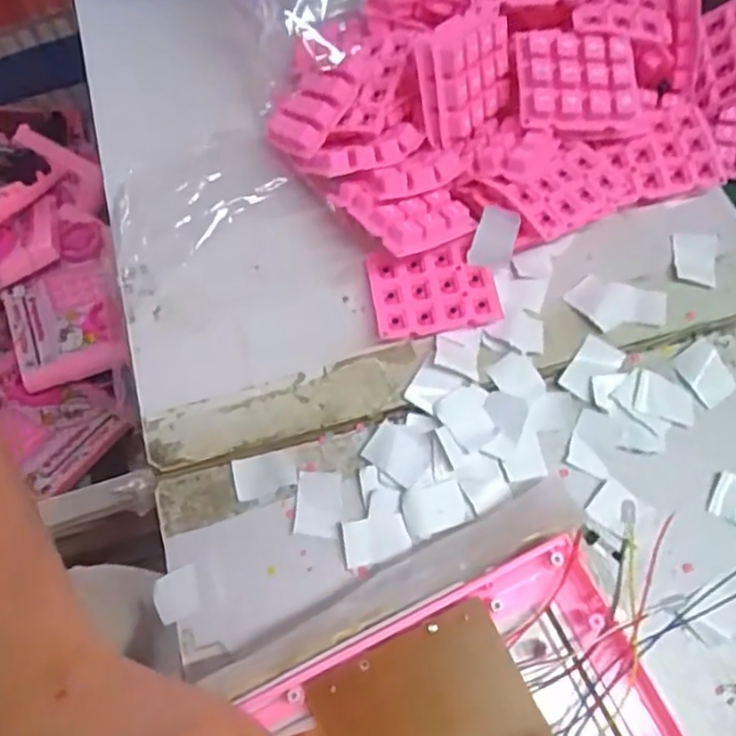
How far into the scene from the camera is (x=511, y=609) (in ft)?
0.861

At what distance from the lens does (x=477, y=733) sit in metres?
0.245

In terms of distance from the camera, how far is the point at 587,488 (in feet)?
1.041

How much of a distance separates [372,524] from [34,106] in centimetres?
109.7

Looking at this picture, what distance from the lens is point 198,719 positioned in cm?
21.6

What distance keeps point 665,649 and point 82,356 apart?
0.591 metres

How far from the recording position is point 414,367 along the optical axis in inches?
13.04

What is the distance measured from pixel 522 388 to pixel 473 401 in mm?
25

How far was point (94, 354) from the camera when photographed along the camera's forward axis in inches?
27.33

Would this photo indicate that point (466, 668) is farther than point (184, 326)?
No

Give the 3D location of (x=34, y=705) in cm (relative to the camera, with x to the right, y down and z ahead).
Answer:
(-10.2, 10.3, 21.0)

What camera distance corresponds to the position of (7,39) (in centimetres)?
102.8

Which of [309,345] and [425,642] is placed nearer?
[425,642]

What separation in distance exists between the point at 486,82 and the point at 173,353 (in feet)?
0.670

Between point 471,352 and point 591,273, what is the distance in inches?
2.98

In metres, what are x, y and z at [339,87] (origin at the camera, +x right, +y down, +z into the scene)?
(-0.014, -0.139, 0.342)

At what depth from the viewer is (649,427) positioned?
0.322 metres

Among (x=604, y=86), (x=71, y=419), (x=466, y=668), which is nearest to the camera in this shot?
(x=466, y=668)

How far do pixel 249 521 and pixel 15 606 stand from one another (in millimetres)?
112

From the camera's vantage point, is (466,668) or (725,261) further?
(725,261)

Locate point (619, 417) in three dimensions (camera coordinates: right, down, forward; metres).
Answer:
(0.119, 0.023, 0.325)

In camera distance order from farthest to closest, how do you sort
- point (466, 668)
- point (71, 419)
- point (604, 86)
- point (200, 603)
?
1. point (71, 419)
2. point (604, 86)
3. point (200, 603)
4. point (466, 668)

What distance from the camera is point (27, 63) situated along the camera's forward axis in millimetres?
1071
